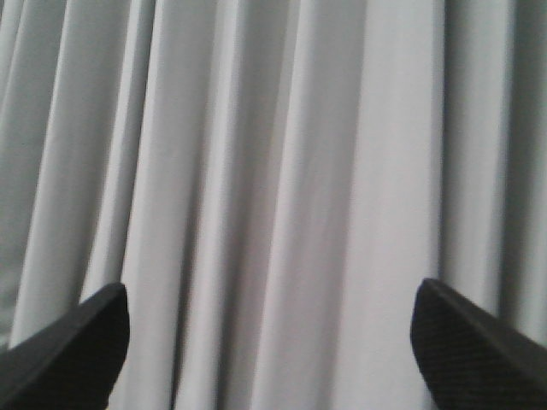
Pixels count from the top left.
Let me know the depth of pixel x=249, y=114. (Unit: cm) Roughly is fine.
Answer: 64 centimetres from the camera.
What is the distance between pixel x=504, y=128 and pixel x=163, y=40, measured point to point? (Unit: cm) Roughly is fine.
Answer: Straight line: 50 centimetres.
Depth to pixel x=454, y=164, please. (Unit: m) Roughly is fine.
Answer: Estimated at 0.58 metres.
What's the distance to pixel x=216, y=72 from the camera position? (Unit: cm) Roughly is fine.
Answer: Looks like 68 centimetres.
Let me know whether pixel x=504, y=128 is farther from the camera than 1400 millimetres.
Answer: no
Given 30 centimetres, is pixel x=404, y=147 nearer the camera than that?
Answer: no
